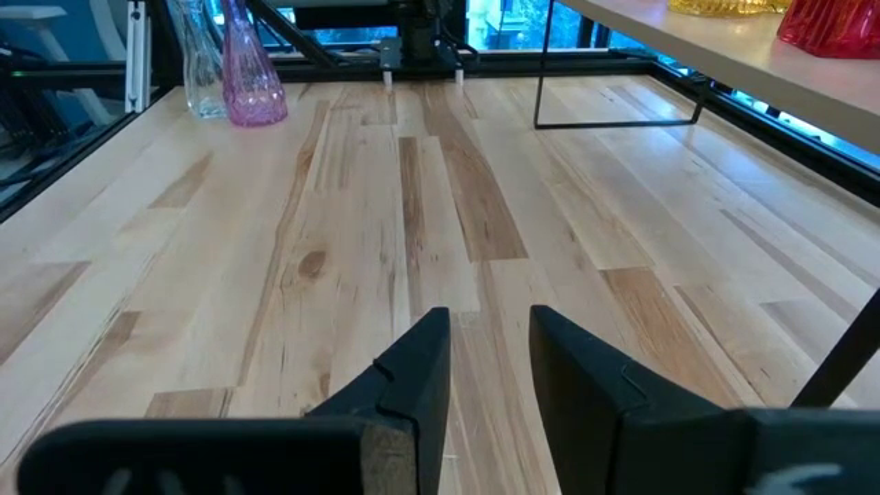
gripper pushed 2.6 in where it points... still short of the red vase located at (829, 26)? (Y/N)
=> Y
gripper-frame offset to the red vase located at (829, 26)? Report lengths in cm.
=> The gripper should go 17.1 cm to the right, 8.1 cm up and 14.0 cm forward.
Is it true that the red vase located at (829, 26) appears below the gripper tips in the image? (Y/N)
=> N.
